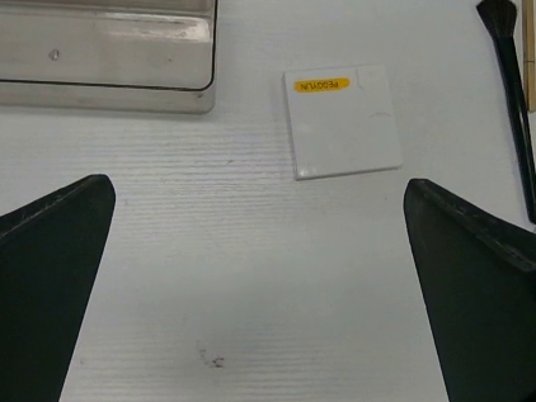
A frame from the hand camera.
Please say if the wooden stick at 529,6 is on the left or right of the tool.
Right.
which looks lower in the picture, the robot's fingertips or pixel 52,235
Pixel 52,235.
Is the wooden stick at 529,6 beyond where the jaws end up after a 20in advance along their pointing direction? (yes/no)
No.
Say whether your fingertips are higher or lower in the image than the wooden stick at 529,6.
Lower.
